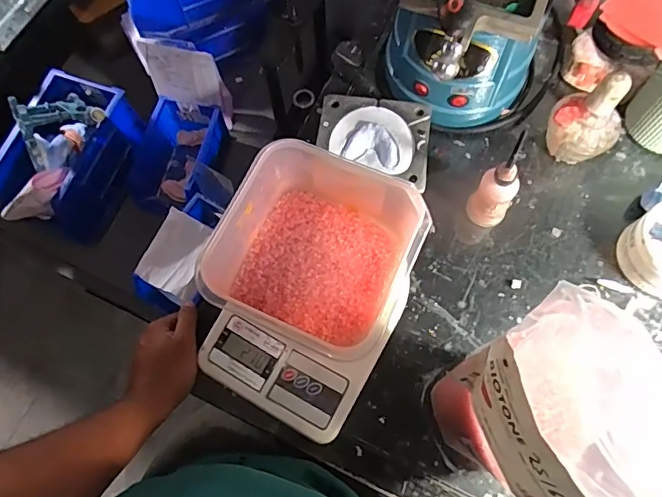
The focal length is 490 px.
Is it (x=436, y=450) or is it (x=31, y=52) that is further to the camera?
(x=31, y=52)

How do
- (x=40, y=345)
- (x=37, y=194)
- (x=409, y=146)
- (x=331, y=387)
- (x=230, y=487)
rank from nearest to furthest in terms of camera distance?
1. (x=230, y=487)
2. (x=331, y=387)
3. (x=409, y=146)
4. (x=37, y=194)
5. (x=40, y=345)

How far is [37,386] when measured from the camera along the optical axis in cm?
127.4

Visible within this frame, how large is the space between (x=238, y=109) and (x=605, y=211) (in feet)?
1.903

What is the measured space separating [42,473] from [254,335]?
0.225 meters

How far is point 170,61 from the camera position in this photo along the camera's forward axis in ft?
2.305

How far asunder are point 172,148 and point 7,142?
23.2cm

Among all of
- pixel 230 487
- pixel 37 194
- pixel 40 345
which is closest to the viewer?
pixel 230 487

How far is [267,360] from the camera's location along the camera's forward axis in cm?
50.5

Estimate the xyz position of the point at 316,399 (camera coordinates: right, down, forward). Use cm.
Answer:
(-1.4, 15.2, 49.2)

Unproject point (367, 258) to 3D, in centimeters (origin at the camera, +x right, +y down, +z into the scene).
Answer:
(3.8, 1.0, 50.3)

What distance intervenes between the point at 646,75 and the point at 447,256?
0.322 meters

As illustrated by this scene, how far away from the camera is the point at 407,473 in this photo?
19.24 inches

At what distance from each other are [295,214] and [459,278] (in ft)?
0.646

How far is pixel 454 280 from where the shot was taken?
1.805 ft

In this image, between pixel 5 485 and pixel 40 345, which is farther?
pixel 40 345

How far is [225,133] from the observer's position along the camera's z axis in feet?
2.639

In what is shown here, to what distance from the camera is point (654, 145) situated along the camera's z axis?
1.893 ft

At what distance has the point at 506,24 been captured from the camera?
470 millimetres

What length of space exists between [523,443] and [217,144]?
24.96 inches

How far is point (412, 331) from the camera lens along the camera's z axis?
0.531 meters

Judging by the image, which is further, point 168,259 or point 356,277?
point 168,259

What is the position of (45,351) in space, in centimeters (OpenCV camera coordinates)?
(-74.1, 26.7, 125.4)
